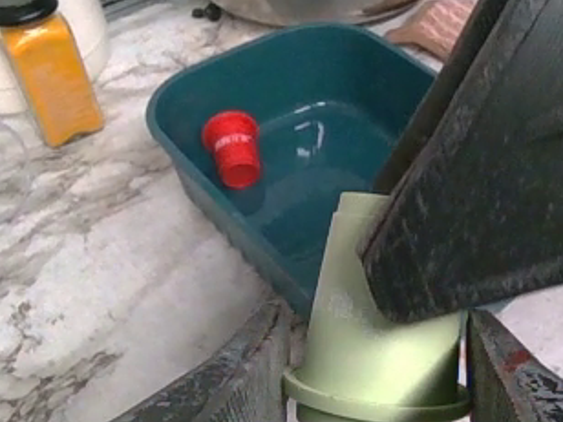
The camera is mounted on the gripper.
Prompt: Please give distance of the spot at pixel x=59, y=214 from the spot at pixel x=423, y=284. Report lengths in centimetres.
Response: Around 40.3 cm, point to point.

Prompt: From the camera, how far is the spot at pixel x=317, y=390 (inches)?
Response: Somewhere near 4.9 in.

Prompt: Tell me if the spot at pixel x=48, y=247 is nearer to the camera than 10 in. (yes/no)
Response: No.

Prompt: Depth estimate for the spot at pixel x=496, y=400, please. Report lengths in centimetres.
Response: That's 9.0 cm.

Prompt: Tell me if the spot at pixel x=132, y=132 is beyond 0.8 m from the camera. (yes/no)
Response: No.

